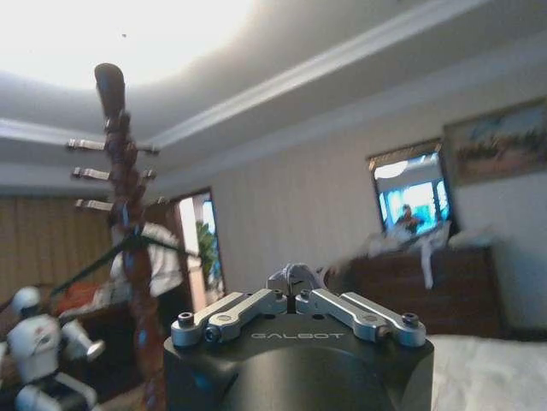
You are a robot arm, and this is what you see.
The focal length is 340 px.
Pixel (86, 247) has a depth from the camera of 515 centimetres.
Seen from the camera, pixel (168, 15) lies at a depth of 204 centimetres.
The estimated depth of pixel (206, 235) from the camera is 509 centimetres.
